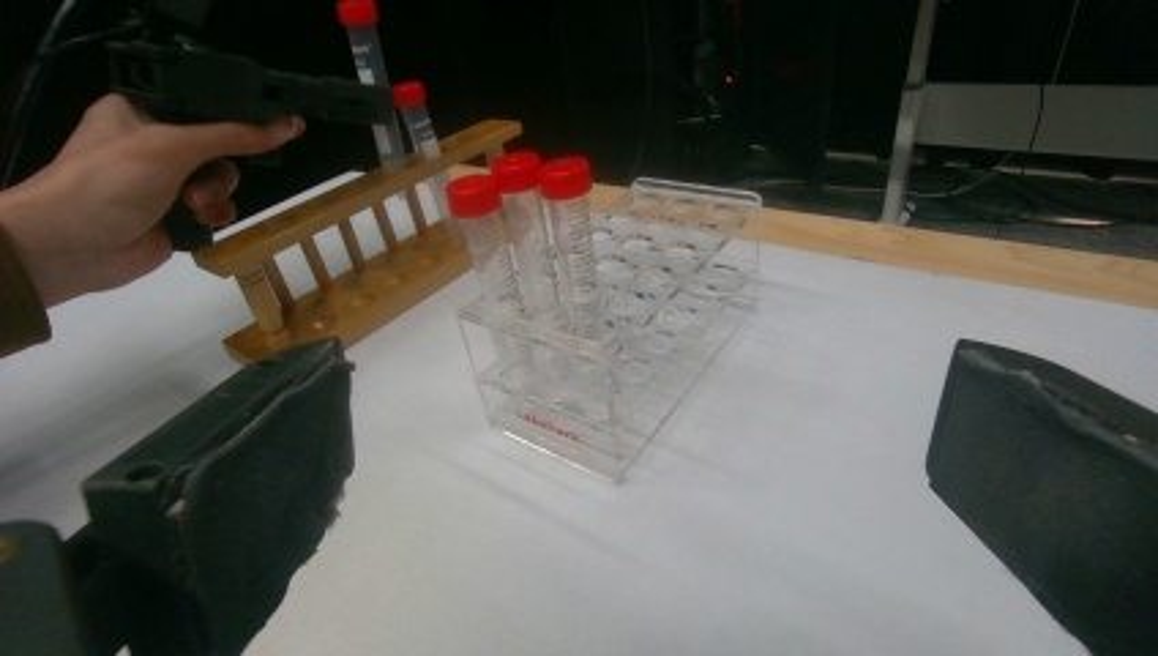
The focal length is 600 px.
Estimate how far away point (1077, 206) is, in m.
1.60
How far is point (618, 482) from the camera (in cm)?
26.2
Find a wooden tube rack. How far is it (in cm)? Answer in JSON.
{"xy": [359, 296], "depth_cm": 40.4}
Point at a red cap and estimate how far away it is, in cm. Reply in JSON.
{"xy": [563, 173], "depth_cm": 23.0}
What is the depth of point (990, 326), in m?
0.32
